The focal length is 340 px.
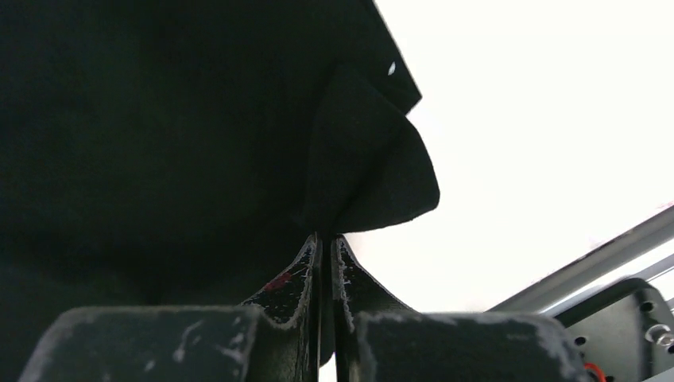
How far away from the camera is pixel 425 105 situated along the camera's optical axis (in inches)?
6.30

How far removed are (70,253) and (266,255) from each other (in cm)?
10.8

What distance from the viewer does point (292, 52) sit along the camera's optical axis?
0.492 ft

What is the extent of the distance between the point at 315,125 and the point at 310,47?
0.034m

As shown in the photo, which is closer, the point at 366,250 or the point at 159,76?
the point at 159,76

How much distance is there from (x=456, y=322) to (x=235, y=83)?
0.148 m

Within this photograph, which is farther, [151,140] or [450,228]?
[450,228]

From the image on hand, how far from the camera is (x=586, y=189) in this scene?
17.5 cm

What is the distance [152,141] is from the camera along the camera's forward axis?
0.538 ft

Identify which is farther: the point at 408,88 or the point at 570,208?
the point at 570,208

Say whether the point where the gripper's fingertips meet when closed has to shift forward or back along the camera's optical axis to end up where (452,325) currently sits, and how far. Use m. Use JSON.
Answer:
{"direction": "back", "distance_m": 0.116}

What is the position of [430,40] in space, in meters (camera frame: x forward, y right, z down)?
(0.149, 0.041, -0.066)

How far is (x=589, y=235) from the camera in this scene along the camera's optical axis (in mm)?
185

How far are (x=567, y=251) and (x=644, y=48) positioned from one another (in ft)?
0.340

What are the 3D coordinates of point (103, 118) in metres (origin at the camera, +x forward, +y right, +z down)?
(0.159, -0.109, -0.035)

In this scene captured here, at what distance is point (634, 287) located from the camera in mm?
192

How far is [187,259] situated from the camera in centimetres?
19.0

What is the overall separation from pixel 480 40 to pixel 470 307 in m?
0.147

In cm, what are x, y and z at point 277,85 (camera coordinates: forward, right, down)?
(15.6, -2.7, -4.9)

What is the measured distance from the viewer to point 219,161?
0.553 ft

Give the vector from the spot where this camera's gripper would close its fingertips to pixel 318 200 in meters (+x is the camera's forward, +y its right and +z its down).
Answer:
(0.024, -0.006, -0.017)

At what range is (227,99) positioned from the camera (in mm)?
157

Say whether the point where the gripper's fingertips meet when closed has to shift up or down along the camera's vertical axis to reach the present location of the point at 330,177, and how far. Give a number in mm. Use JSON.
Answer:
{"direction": "up", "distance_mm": 28}

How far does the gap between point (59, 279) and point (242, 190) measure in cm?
12.0

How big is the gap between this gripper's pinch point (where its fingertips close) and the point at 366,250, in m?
0.048
